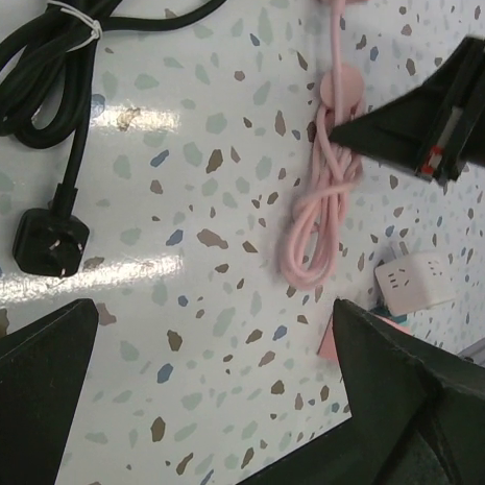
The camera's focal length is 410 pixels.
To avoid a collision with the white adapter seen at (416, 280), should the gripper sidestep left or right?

Left

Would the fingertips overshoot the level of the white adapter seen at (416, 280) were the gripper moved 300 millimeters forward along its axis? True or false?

True

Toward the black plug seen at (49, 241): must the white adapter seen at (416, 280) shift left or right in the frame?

Left

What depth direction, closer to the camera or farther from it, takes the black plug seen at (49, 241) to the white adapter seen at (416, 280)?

Farther

